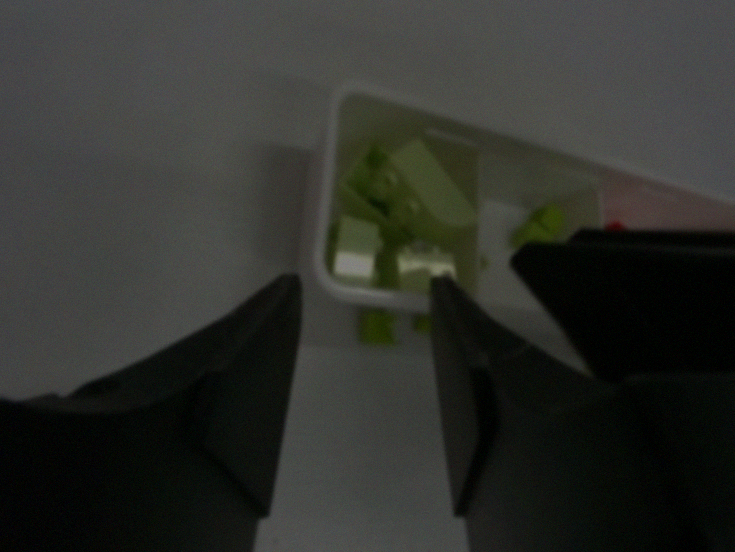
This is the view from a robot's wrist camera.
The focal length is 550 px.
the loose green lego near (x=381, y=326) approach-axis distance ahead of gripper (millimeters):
53
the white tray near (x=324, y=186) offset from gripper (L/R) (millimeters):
left 22
